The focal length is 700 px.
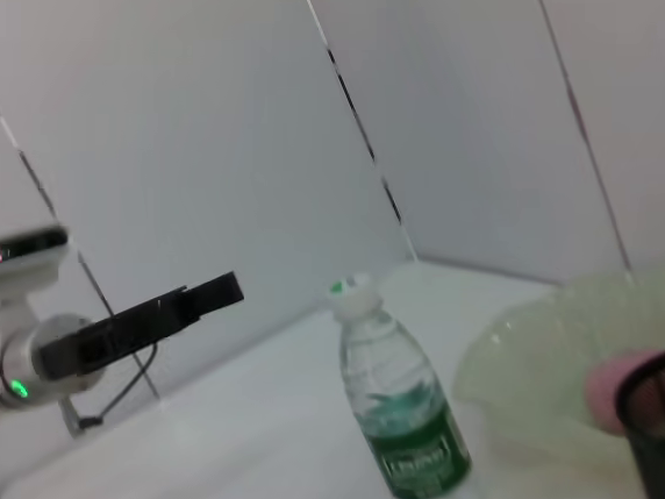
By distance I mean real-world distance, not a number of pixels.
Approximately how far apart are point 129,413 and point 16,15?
47.9 centimetres

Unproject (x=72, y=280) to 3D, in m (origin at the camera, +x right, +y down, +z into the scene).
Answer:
(-0.310, 0.037, 0.843)

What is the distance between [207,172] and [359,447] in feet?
1.401

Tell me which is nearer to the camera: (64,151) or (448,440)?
(448,440)

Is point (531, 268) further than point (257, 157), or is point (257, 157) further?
point (257, 157)

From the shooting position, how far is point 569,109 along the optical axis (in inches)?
23.58

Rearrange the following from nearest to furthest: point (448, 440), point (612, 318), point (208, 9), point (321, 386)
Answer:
1. point (448, 440)
2. point (612, 318)
3. point (321, 386)
4. point (208, 9)

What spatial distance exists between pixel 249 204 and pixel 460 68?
338mm

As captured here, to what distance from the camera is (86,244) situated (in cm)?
84.4

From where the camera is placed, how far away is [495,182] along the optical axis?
742mm

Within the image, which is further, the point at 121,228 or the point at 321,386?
the point at 121,228

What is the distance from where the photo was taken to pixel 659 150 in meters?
0.537

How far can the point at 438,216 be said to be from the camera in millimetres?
885

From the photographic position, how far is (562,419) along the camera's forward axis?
435 mm

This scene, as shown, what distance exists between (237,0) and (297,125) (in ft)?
0.545

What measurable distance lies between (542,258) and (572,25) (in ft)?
0.869

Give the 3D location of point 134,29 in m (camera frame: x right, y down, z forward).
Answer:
(-0.230, -0.256, 0.821)

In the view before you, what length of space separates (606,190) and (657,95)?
0.111m

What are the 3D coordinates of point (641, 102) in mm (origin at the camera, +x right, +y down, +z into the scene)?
(230, -109, 530)

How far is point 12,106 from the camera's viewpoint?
787 millimetres

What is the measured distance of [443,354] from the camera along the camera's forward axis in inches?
27.27

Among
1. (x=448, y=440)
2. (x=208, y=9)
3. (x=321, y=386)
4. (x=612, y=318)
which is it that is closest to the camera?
(x=448, y=440)

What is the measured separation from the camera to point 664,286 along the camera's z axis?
0.550 meters
